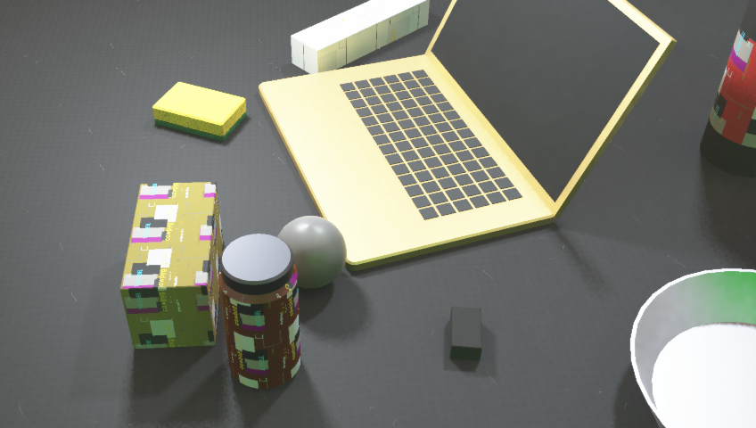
1. What's the depth of the ball at (315,250) in this frame?
1: 75.9 cm 2: 392.9 cm 3: 131.4 cm 4: 227.2 cm
1: 75.9 cm
2. What's the depth of the jar at (260,310) in this frame?
1: 64.7 cm 2: 42.5 cm 3: 98.3 cm
1: 64.7 cm
3. What's the depth of the box at (357,33) in this frame?
1: 109.1 cm 2: 58.9 cm
1: 109.1 cm
